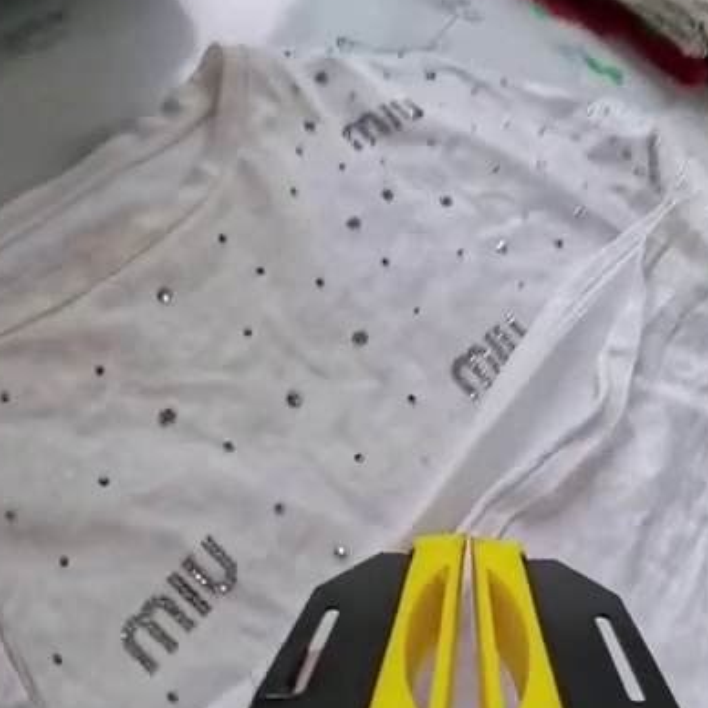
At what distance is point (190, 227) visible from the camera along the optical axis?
224mm

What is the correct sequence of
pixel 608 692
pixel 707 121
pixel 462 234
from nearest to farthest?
pixel 608 692 < pixel 462 234 < pixel 707 121

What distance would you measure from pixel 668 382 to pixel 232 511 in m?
0.230

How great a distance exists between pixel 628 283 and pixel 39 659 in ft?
1.057

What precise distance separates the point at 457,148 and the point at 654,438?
0.622 ft

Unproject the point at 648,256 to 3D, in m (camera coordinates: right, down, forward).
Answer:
(0.173, -0.071, 0.289)

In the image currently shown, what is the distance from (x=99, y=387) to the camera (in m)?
0.184

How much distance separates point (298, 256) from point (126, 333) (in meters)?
0.077

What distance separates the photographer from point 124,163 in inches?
9.23

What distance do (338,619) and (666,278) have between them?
29.6cm

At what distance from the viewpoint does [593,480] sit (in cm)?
21.1

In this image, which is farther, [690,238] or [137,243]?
[690,238]

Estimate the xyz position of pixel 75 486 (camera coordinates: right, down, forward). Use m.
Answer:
(-0.098, 0.038, 0.166)

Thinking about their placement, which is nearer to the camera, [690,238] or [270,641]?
[270,641]

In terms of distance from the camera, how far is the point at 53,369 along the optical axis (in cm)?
18.3

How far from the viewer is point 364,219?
24.7cm

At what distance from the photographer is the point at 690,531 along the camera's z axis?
0.699ft

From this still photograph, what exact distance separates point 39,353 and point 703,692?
0.334 meters

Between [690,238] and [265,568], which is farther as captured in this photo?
[690,238]

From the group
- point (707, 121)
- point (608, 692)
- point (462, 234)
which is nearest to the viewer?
point (608, 692)

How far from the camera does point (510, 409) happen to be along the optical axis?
0.209m

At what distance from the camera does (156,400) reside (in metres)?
0.187

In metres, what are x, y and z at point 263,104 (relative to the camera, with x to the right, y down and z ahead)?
(-0.051, -0.134, 0.271)
